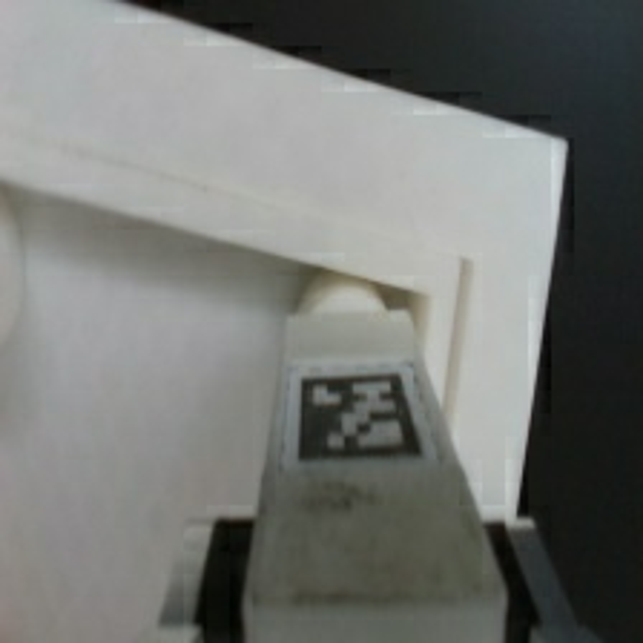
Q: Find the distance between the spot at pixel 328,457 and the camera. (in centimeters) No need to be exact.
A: 7 centimeters
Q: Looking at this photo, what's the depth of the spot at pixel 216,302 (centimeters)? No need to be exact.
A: 14 centimeters
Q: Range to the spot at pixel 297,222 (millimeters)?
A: 111 millimeters
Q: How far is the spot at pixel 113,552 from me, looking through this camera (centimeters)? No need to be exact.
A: 15 centimeters
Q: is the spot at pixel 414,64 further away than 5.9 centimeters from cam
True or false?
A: true
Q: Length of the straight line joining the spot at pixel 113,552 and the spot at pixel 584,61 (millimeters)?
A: 170 millimeters
